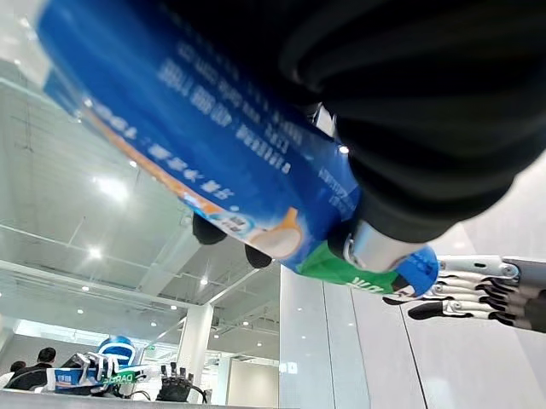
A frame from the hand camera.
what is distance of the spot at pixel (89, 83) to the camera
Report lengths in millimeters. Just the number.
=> 61
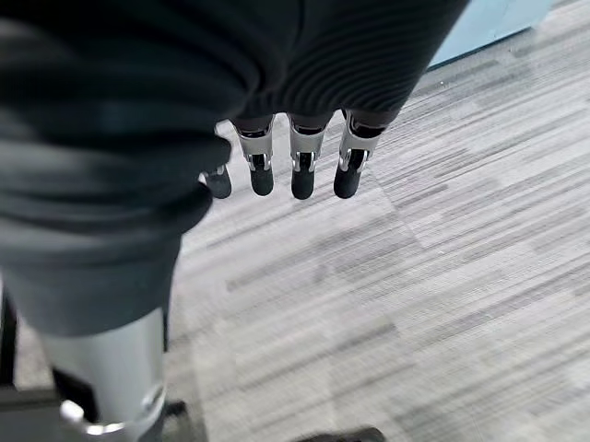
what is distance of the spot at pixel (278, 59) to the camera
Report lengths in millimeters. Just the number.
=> 65
